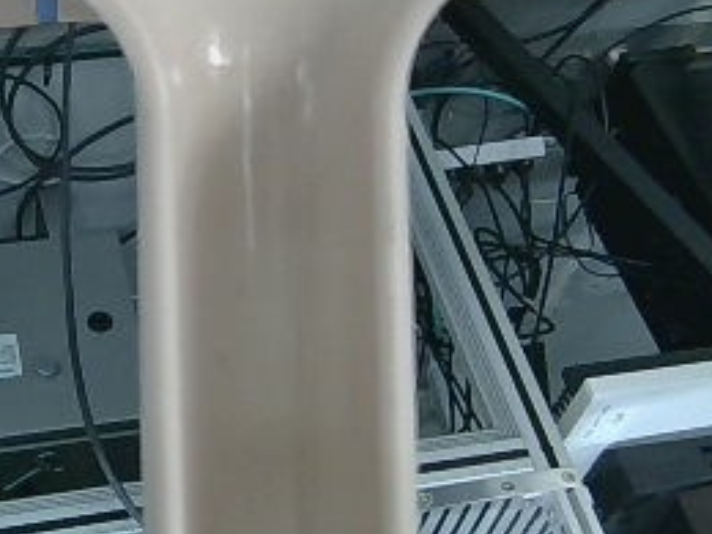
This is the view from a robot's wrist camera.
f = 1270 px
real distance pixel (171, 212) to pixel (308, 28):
1.1 in
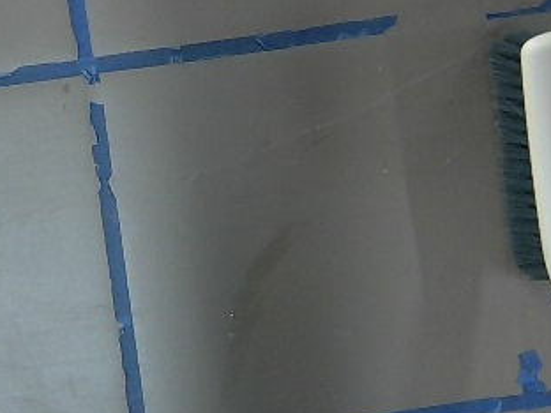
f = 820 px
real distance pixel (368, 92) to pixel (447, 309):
5.5 in
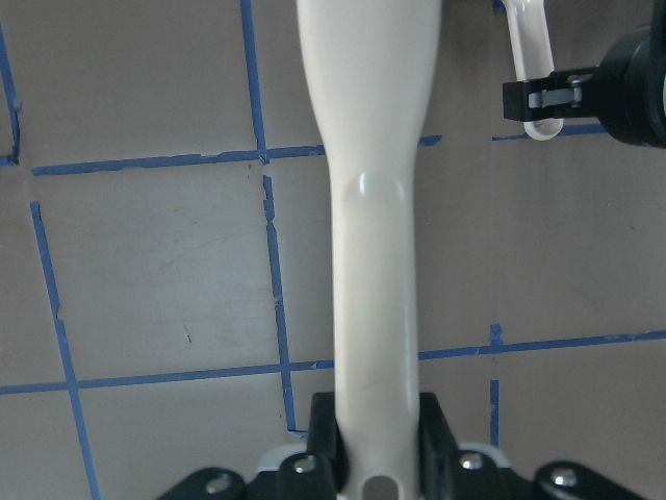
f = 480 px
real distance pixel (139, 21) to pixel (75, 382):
15.4 in
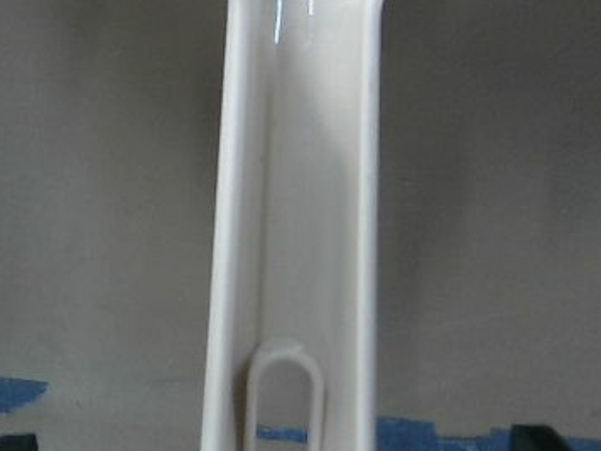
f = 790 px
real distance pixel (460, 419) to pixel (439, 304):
1.3 in
